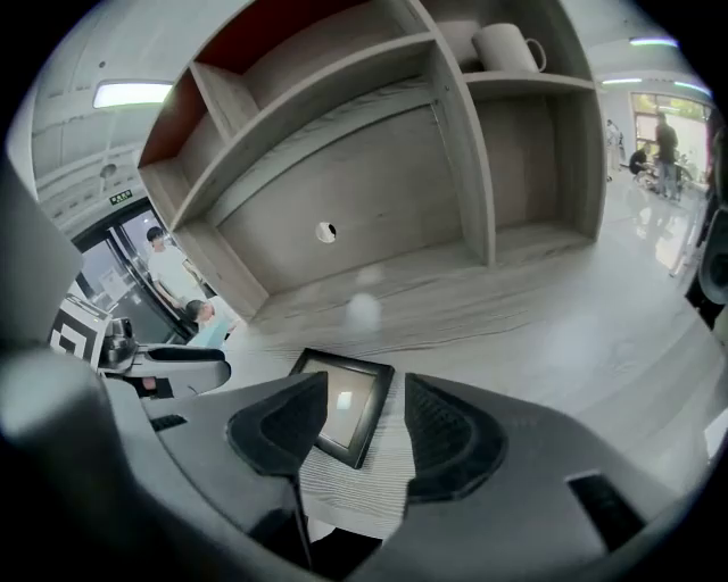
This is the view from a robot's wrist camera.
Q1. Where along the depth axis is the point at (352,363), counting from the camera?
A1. around 21.1 centimeters

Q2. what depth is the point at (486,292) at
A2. around 21.6 centimeters

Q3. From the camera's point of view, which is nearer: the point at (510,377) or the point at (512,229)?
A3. the point at (510,377)

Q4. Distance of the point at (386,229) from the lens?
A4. around 36.6 centimeters

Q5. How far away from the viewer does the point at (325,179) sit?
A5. around 31.0 centimeters

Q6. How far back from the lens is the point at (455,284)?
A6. around 25.4 centimeters

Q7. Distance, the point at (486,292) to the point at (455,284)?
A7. around 5.0 centimeters

